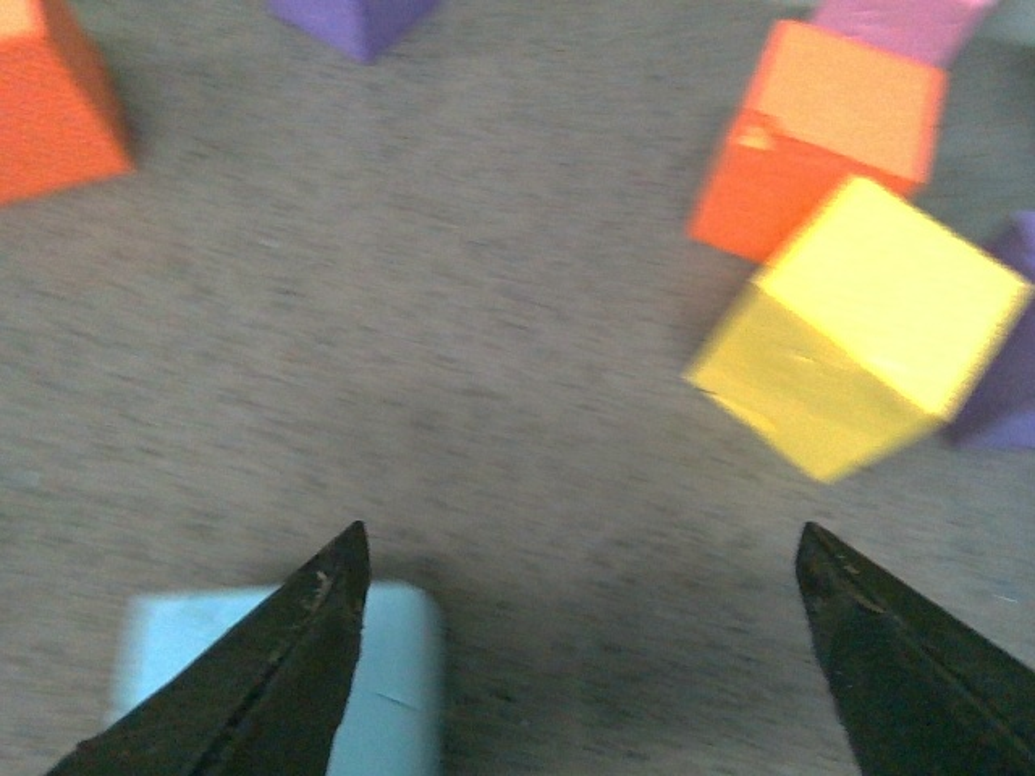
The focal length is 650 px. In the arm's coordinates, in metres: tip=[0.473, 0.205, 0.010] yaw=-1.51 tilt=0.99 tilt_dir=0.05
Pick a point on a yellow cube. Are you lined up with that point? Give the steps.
Yellow cube: pixel (857, 332)
Where the gripper would land if lowered straight down: (537, 621)
Error right in the image ≈ 0.075 m
Error up in the image ≈ 0.059 m
Image right, in the arm's axes = (cos(yaw), sin(yaw)) = (cos(-1.51), sin(-1.51)) = (0.061, -0.998)
Image up, in the arm's axes = (-sin(yaw), cos(yaw)) = (0.998, 0.061)
Move = error right × image right + error up × image up = 0.075 × (0.061, -0.998) + 0.059 × (0.998, 0.061) = (0.063, -0.071) m
New position = tip + move = (0.473, 0.205) + (0.063, -0.071) = (0.536, 0.134) m
Distance to move = √(0.063² + (-0.071)²) = 0.095 m
Lined up (within 0.02 m)? 0.095 ≥ 0.02, so no
